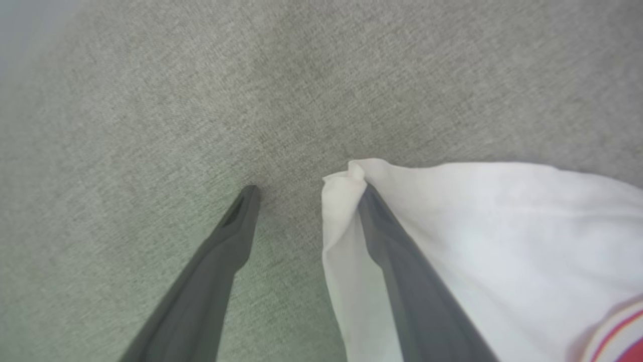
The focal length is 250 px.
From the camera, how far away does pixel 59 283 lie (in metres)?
0.115

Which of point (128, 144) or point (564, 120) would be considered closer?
point (564, 120)

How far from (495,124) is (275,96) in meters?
0.078

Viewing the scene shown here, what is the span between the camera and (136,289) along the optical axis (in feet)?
0.358

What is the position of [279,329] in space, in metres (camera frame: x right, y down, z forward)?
(-0.018, 0.068, 0.104)

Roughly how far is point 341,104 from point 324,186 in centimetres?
3.0

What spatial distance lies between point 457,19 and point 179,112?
10.6cm

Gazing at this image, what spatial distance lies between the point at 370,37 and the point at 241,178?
0.069m

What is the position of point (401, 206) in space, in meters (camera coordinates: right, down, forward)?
(0.030, 0.013, 0.092)

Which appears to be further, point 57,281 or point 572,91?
point 57,281

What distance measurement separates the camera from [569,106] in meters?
0.080

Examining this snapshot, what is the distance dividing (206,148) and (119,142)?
4.1 centimetres

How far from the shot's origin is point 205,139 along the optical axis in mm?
96

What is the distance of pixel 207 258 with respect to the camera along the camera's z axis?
7.2cm

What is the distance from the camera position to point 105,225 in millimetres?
107

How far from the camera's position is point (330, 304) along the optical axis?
9.9cm

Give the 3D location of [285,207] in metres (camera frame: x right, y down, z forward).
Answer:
(-0.014, 0.014, 0.095)

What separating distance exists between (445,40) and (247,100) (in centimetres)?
7.2

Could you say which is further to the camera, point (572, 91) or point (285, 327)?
point (285, 327)

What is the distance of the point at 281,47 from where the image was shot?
0.289 ft

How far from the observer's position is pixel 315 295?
9.9 centimetres
